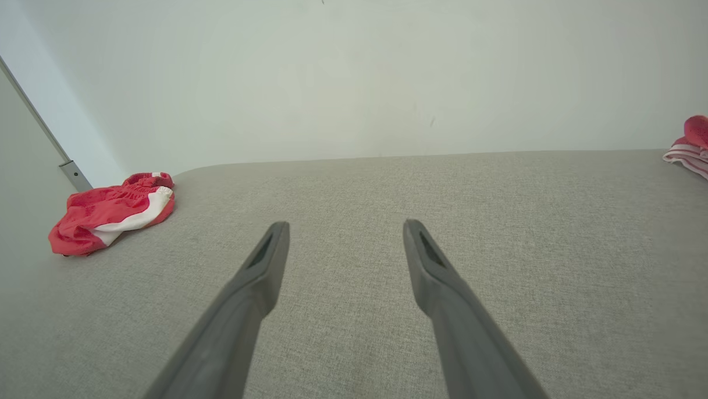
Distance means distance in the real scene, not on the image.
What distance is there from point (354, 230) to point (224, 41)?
625 mm

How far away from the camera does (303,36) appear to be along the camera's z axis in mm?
601

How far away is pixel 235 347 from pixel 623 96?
0.65m

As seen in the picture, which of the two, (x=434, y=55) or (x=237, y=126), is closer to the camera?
(x=434, y=55)

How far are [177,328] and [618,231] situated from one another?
36.6 centimetres

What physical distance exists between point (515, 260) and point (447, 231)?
6.0 centimetres

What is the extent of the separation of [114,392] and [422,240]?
0.844 feet

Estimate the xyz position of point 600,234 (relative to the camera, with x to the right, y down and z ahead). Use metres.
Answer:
(0.194, 0.027, 0.217)

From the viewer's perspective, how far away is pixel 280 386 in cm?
17.1

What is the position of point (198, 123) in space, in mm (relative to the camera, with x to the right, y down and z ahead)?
(-437, -212, 811)

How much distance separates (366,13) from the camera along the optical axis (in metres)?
0.54

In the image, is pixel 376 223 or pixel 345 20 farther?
pixel 345 20

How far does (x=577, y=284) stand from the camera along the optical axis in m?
0.18

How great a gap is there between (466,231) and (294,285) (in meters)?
0.16

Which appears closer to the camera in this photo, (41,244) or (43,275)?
(43,275)

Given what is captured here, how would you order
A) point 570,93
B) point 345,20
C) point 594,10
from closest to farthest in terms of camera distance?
point 594,10 < point 570,93 < point 345,20

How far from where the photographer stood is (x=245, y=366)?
6.5cm

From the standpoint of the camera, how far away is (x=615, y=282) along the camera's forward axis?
18.0cm

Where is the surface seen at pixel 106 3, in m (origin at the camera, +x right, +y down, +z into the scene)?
(-0.636, -0.503, 0.728)

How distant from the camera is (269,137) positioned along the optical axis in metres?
0.75

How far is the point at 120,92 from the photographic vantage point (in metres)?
0.86

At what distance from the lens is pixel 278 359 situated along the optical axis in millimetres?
186

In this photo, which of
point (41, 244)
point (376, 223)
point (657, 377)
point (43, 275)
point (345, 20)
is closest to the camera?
point (657, 377)
